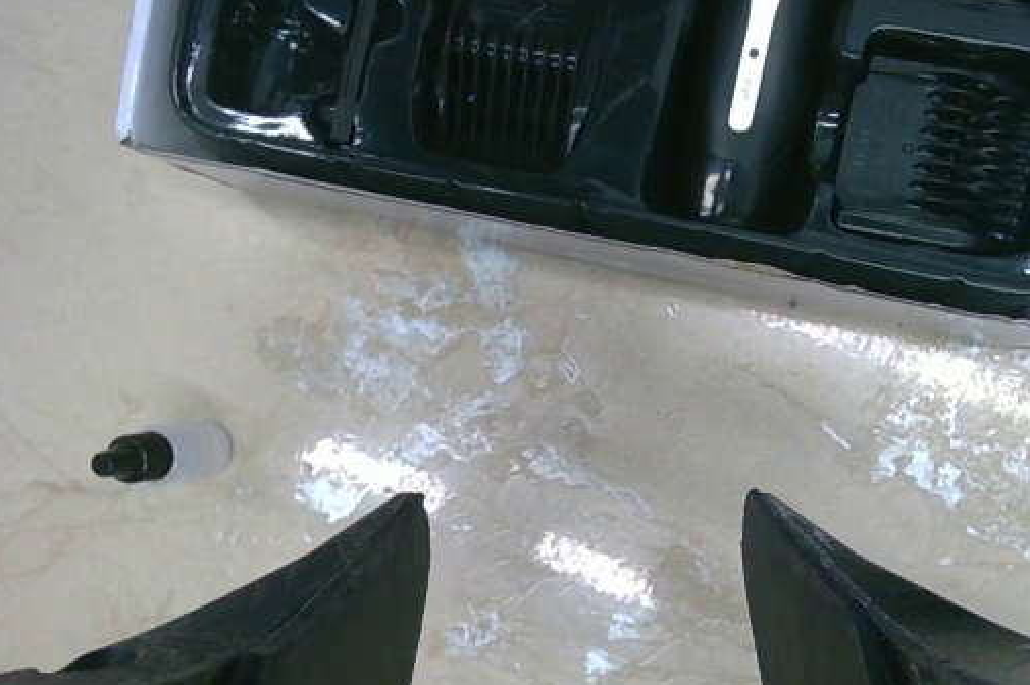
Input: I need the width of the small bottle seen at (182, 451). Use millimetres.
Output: My estimate is 19 millimetres.
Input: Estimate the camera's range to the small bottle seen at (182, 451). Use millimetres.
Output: Roughly 267 millimetres from the viewpoint.
